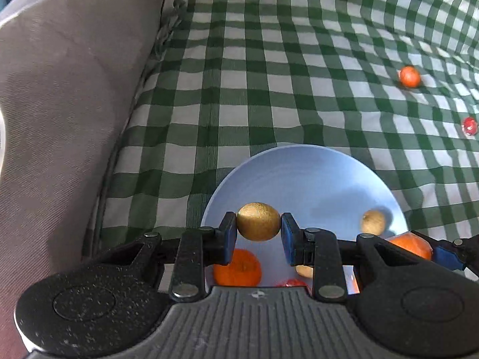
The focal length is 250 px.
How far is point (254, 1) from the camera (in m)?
0.396
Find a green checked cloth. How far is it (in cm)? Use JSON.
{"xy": [295, 35], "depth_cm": 37.3}
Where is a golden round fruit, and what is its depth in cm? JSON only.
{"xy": [258, 221], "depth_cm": 14.0}
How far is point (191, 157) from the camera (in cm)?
23.9
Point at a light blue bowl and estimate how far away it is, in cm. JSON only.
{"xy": [319, 185], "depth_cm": 23.5}
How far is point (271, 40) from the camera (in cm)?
35.9
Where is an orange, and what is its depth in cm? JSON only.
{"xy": [243, 272], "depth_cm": 16.6}
